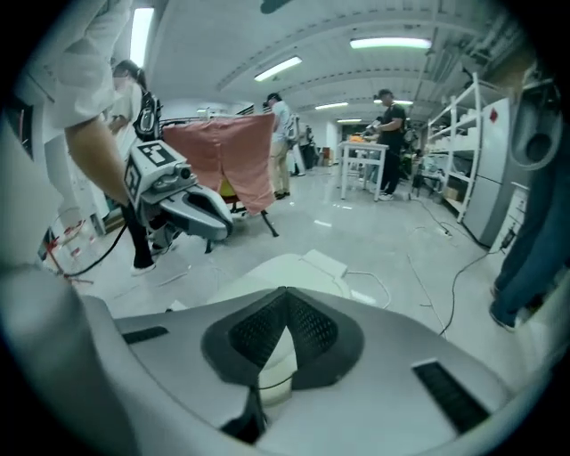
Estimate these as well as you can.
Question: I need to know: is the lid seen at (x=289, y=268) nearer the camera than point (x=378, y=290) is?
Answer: yes

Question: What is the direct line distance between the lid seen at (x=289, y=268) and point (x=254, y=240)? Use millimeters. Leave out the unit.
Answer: 876

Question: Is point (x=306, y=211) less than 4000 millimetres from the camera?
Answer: yes

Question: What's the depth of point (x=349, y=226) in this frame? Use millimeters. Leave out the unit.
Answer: 1230

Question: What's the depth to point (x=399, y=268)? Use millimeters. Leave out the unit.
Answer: 711

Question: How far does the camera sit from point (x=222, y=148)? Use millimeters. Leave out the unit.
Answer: 591

